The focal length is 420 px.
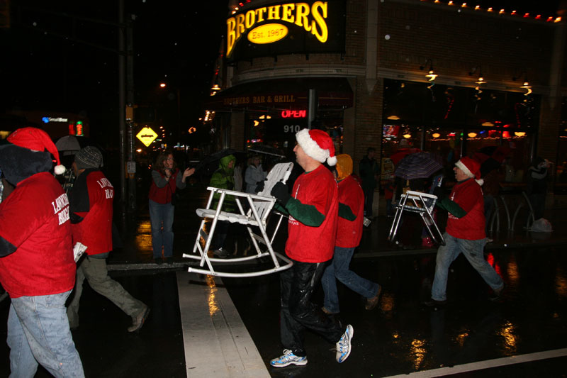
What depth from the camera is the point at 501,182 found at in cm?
1477

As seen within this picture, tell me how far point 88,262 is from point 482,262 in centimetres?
478

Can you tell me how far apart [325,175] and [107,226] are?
234cm

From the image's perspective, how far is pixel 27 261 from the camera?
2.73 metres

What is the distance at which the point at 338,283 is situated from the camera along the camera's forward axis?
6.57 meters

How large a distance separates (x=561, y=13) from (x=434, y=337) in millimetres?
16144

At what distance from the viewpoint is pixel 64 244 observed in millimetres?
2918

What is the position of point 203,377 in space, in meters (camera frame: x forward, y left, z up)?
(3.62, 0.70, -1.64)

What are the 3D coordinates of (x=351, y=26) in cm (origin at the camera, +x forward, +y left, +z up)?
(1366, -225, 534)

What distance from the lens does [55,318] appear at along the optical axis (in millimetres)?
2844

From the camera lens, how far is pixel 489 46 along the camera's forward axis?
15.0 m

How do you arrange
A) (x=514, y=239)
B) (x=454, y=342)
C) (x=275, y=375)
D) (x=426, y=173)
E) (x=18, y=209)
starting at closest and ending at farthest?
(x=18, y=209), (x=275, y=375), (x=454, y=342), (x=426, y=173), (x=514, y=239)

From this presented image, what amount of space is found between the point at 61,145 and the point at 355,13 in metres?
10.8

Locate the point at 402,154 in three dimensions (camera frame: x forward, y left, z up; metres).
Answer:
(11.09, -3.17, 0.91)

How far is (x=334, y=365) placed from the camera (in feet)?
13.0

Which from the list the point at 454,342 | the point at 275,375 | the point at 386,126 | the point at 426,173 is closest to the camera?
the point at 275,375

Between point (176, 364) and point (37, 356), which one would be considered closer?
point (37, 356)

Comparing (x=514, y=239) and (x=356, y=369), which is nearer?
(x=356, y=369)

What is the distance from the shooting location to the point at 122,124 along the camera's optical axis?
43.9 feet

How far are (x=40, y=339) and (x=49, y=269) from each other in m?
0.48

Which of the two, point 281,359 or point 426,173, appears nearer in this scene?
point 281,359

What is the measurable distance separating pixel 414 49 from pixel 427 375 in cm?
1263

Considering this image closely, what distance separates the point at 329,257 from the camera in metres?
3.76
